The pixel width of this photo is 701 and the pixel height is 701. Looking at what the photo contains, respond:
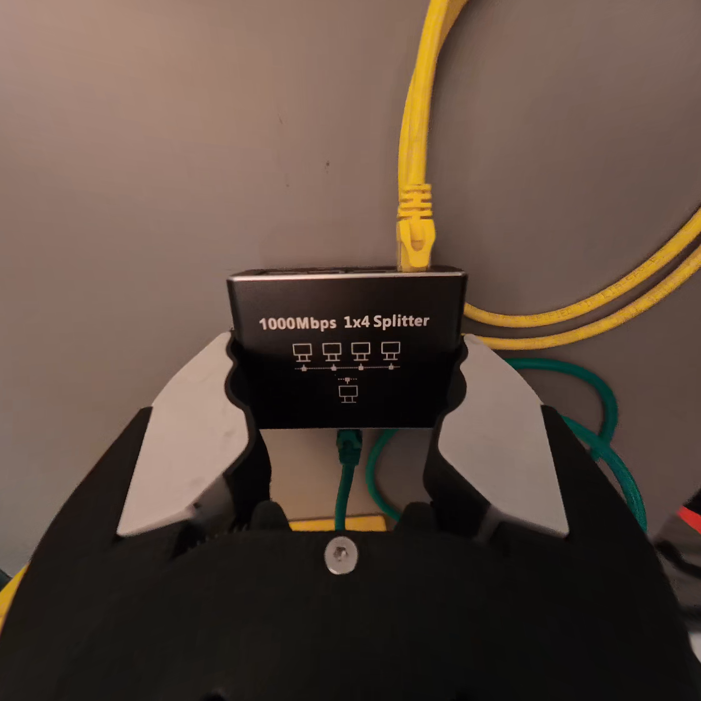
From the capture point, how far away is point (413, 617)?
0.043m

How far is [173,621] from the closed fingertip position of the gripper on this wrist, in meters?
0.115

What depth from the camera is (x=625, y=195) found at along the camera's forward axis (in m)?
0.123

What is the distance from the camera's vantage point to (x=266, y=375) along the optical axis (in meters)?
0.116

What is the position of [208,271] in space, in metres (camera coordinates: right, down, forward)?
(-0.065, -0.036, 0.133)

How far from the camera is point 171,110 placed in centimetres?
10.5

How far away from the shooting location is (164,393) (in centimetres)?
9.0

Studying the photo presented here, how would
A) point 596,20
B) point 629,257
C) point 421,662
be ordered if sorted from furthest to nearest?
1. point 629,257
2. point 596,20
3. point 421,662

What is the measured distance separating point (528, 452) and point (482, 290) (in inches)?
3.60

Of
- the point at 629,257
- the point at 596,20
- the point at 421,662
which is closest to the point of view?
the point at 421,662

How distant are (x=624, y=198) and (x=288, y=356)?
15.5cm

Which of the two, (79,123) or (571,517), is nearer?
(571,517)

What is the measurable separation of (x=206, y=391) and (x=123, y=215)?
8.9 cm

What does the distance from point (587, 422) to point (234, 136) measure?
24.6cm

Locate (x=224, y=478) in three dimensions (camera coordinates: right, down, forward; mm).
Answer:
(-28, 29, 66)

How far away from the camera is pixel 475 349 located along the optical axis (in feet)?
0.357

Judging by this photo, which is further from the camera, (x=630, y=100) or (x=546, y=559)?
(x=630, y=100)

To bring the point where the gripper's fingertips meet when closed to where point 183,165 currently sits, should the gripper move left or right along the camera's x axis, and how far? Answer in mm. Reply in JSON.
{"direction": "left", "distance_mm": 64}

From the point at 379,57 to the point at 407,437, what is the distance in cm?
18.3

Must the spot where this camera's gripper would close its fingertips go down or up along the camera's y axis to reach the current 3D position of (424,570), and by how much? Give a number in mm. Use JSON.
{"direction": "down", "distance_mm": 45}

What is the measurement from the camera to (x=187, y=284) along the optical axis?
136 mm

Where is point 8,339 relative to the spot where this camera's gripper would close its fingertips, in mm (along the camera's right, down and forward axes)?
(-169, 4, 2)

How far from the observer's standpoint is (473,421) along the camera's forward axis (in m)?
0.080

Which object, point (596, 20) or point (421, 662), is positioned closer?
point (421, 662)

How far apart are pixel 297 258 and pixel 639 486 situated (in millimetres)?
302

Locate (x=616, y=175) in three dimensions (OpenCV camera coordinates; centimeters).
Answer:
(10.8, -7.1, 11.9)

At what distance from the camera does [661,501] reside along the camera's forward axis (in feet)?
0.780
